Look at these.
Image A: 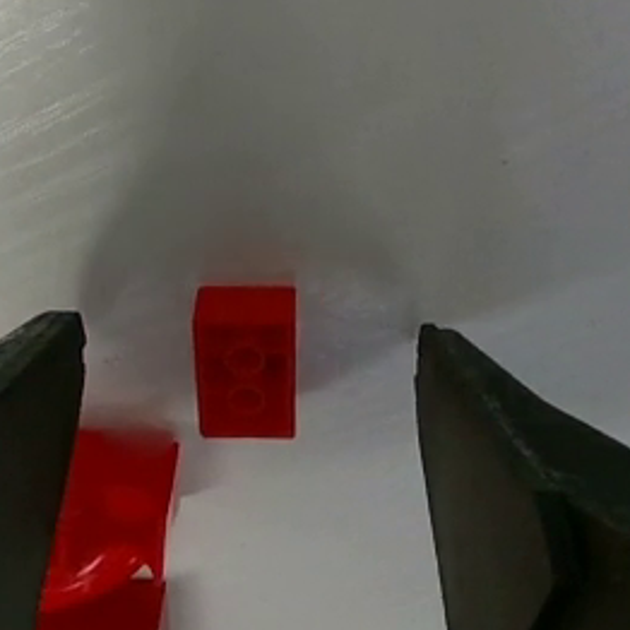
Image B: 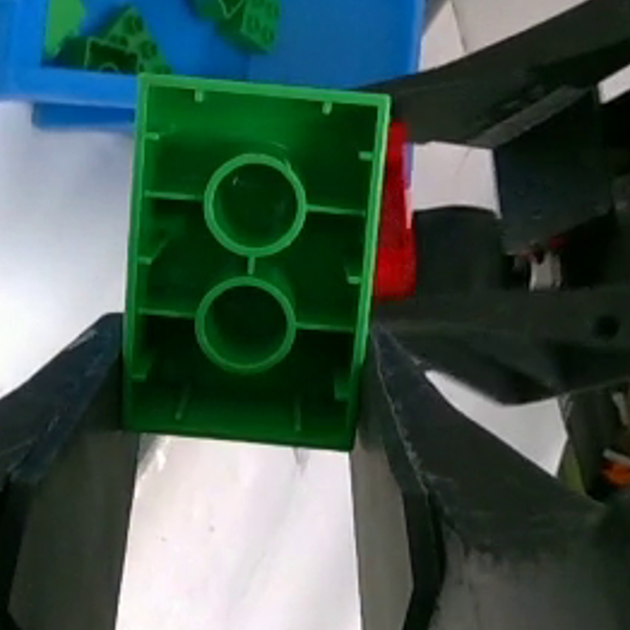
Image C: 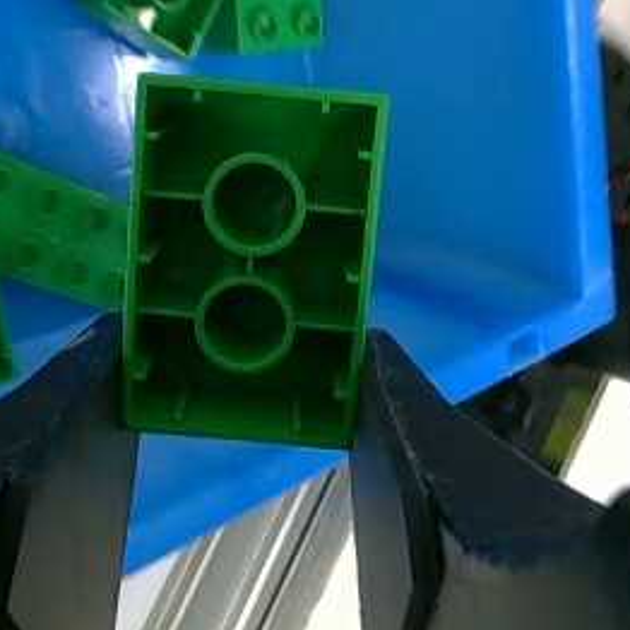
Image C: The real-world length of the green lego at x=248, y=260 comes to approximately 48 mm.
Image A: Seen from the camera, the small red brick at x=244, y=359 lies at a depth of 149 mm.
